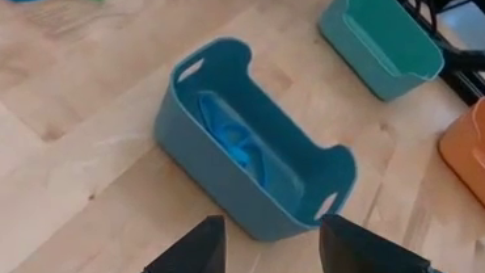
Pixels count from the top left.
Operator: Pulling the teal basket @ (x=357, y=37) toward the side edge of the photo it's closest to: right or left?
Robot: Right.
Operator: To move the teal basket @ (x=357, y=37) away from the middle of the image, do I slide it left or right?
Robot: Right.
